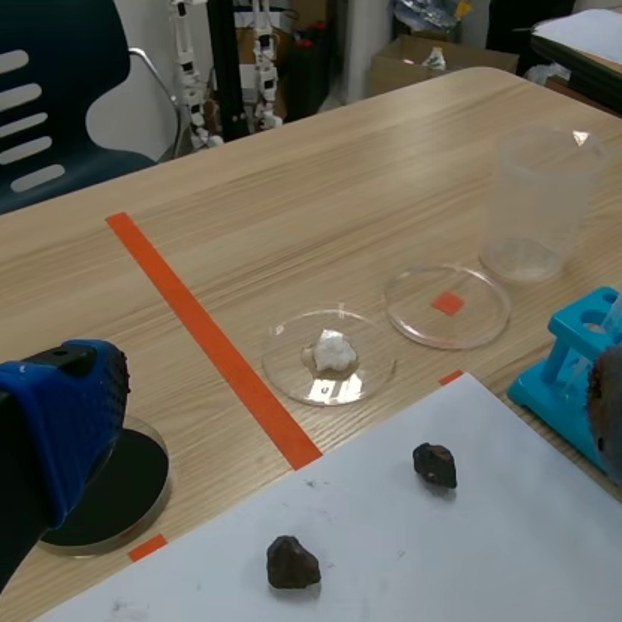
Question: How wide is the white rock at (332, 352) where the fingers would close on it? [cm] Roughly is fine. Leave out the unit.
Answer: 3

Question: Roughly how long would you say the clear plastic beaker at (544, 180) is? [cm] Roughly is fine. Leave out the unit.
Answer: 11

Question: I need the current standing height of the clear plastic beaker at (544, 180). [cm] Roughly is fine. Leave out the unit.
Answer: 9

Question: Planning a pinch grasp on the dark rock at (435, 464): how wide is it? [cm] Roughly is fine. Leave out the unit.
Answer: 2

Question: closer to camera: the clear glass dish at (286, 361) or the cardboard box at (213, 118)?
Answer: clear glass dish

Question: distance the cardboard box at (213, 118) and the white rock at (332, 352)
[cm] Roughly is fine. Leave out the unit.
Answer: 183

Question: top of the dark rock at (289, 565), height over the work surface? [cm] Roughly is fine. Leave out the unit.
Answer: 2

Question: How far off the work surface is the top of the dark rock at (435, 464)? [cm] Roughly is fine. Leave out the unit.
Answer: 2

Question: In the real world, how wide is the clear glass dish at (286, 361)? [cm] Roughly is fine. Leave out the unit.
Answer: 9

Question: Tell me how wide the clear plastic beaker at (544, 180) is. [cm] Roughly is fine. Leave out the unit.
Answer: 7

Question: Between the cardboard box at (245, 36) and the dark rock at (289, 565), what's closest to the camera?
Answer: dark rock

